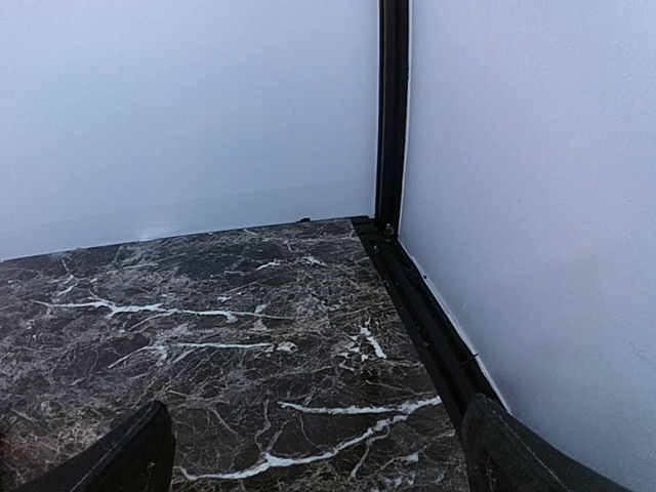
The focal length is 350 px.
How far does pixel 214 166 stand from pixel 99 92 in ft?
0.624

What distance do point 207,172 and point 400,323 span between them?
31.3cm

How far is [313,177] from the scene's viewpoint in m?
0.480

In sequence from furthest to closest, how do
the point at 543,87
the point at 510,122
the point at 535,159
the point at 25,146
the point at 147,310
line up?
the point at 25,146 > the point at 147,310 > the point at 510,122 > the point at 535,159 > the point at 543,87

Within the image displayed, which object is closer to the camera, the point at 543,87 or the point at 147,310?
the point at 543,87

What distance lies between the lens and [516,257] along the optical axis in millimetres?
249

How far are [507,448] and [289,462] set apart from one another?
0.555ft

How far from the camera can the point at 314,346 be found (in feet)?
0.925

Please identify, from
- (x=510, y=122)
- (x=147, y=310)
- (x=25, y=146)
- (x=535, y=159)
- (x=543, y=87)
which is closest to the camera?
(x=543, y=87)

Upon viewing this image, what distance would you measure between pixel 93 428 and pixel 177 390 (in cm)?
7.7

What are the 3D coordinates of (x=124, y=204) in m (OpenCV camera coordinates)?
(-0.275, -0.060, 0.445)

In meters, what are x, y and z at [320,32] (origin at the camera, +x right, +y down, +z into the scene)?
(0.002, -0.266, 0.382)

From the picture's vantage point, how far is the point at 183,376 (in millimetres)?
254

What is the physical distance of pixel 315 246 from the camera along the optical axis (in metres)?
0.418

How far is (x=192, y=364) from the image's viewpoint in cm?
26.5

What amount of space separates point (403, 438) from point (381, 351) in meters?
0.081

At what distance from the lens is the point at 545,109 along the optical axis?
7.53 inches

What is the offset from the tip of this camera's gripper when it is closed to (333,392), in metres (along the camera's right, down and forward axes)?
(0.011, 0.054, 0.149)

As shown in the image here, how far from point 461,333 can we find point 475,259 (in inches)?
3.31

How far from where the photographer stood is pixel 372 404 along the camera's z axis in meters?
0.231

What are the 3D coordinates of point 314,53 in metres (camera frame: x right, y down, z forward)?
(-0.006, -0.241, 0.395)

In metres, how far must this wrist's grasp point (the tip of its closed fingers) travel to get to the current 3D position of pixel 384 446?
0.140

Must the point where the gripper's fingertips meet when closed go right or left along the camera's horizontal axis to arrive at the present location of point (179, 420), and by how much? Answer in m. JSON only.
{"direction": "left", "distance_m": 0.100}

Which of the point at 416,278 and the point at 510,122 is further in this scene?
the point at 416,278

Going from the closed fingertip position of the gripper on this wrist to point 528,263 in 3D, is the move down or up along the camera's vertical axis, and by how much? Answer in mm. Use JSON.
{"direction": "up", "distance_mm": 39}

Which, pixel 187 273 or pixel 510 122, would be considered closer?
pixel 510 122

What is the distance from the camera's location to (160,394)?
0.237 meters
